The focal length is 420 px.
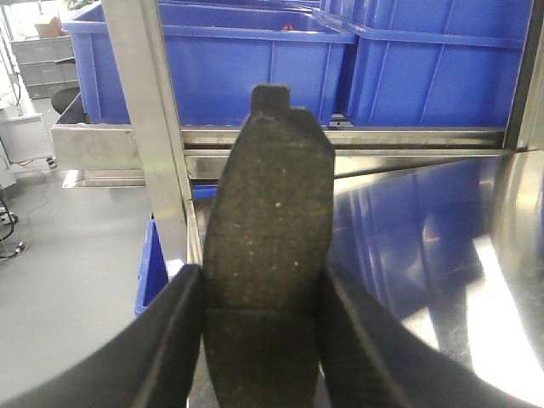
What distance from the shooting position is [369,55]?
70.3 centimetres

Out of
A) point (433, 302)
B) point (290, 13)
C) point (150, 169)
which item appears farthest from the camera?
point (290, 13)

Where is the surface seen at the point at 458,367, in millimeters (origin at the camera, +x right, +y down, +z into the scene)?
(33, 31, 72)

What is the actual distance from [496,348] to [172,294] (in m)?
0.369

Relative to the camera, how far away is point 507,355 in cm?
36.2

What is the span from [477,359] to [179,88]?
572mm

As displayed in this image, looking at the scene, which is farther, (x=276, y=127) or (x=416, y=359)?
(x=276, y=127)

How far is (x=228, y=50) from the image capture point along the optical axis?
2.273 ft

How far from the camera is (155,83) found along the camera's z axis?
0.567m

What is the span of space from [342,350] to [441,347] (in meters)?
0.335

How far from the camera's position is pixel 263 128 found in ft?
0.343

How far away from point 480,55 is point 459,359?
1.857 feet

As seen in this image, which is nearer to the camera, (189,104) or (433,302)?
(433,302)

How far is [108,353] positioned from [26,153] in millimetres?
2809

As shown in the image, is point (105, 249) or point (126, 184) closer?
point (126, 184)

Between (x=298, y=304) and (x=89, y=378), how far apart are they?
0.059 m

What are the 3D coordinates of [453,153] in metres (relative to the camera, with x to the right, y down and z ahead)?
(0.328, -0.056, 0.728)

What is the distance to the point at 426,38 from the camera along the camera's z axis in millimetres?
688

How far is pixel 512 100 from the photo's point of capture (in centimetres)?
71.5

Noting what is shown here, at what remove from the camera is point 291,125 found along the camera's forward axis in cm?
10.6

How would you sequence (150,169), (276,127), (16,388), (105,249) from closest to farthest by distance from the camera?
(276,127), (150,169), (16,388), (105,249)

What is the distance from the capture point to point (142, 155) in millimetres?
608

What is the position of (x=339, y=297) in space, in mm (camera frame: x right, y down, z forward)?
(17, 25, 96)
